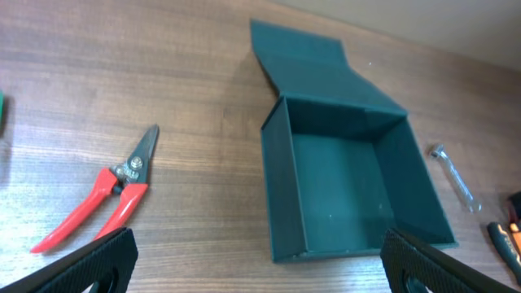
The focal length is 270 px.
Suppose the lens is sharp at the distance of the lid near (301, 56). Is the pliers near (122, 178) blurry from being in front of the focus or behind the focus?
in front of the focus
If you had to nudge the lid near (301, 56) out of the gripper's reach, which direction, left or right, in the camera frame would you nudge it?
right
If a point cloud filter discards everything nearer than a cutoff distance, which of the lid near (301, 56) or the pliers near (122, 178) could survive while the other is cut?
the lid
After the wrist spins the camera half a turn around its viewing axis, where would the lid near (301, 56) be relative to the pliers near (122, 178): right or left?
left
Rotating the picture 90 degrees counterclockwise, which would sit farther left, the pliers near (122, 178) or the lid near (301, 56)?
the lid
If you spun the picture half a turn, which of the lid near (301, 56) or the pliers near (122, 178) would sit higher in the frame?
the pliers
